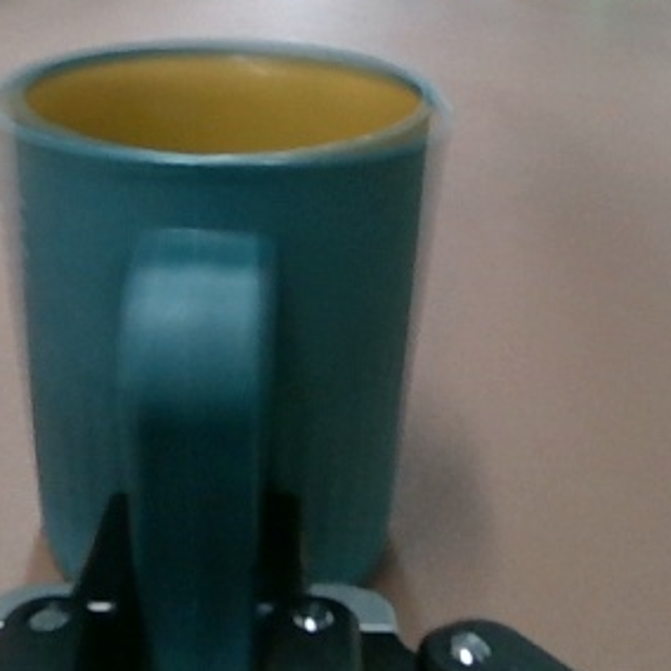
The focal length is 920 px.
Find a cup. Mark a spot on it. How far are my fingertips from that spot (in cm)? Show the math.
Where the fingertips would meet: pixel (202, 547), depth ≈ 16.4 cm
Cup: pixel (213, 197), depth ≈ 13.3 cm
Forward = object depth - fingertip depth = 13.3 - 16.4 = -3.1 cm
Right of the fingertips ≈ 0.4 cm
Down from the fingertips ≈ -6.3 cm
Distance = √(forward² + right² + down²) = √((-3.1)² + 0.4² + (-6.3)²) = 7.0 cm
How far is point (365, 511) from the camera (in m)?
0.171
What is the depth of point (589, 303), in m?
0.312
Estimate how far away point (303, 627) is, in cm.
11.5
